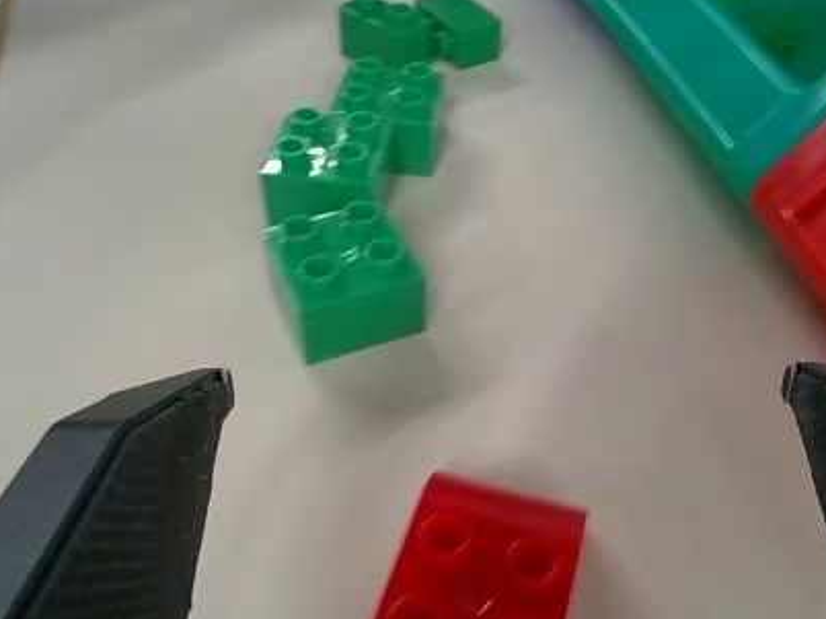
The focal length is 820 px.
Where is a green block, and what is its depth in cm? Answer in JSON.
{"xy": [352, 288], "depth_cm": 18.8}
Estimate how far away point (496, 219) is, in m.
0.237
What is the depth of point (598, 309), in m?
0.212
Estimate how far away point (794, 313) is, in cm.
21.1
